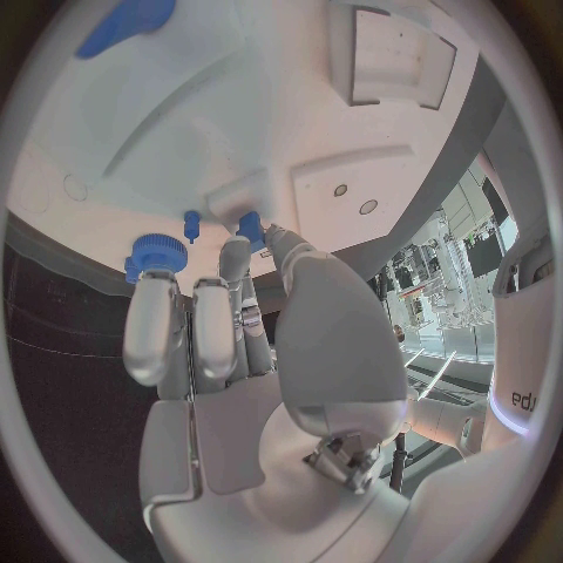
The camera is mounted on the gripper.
From the camera's point of view, is the spot at (x=177, y=251) or the spot at (x=197, y=226) farther away? Reply in plain English. -> The spot at (x=177, y=251).
What depth would a depth sensor at the camera report for the spot at (x=266, y=108)? Reply in plain English. -> Estimated at 2.6 inches.
the camera and the spot at (x=259, y=134) less than 1 inch apart? True or false? -> false
What margin of depth does the spot at (x=216, y=226) have over the spot at (x=293, y=183)? Reply in plain English. -> Roughly 1.3 inches farther from the camera.
distance camera the spot at (x=345, y=198)
Reply in plain English. -> Depth: 5.1 inches.
Report the point-to-point distance between the spot at (x=266, y=108) and the spot at (x=259, y=134). Reply in plain English. -> Just about 0.6 inches.
how far the spot at (x=216, y=226) from the spot at (x=177, y=251)
Reply in plain English. -> ~1.8 inches
